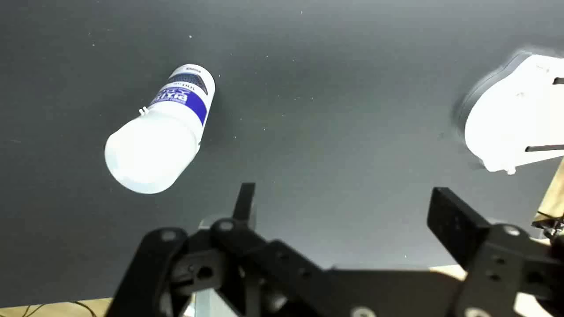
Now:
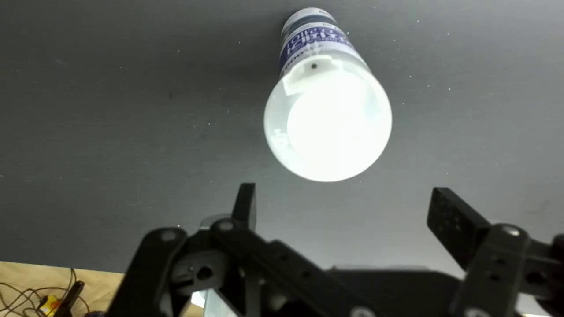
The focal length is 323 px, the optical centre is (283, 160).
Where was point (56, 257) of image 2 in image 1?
[52, 296]
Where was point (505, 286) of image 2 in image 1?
on the gripper
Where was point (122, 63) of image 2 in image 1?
[61, 132]
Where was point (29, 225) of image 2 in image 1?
[24, 273]
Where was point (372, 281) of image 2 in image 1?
on the gripper
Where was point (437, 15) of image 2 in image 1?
[280, 48]
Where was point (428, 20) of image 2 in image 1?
[275, 53]
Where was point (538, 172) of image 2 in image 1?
[413, 144]
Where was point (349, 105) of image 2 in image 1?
[148, 147]
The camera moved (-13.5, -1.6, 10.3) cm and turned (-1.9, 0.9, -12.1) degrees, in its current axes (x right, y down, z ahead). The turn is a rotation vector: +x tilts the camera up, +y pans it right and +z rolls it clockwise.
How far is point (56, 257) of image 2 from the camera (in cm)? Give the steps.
Same point in image 1: (52, 296)
Lens distortion: small
With the camera's turn undone = (52, 296) rotated by (1.9, -0.9, 12.1) degrees = (24, 233)
Parallax in x = 24 - 56 = -32 px
Pixels from centre = 24 - 283 = -259 px
Depth = (focal length * move right - pixels from centre * move ahead) / parallax = (323 * (-13.5) - (-259) * 10.3) / (-32) = (-4360.5 - (-2667.7)) / (-32) = -1692.8 / (-32) = 52.9 cm
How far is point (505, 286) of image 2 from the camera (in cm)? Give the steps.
Same point in image 1: it moves with the camera, so can't triangulate
Estimated depth ≈ 8.2 cm
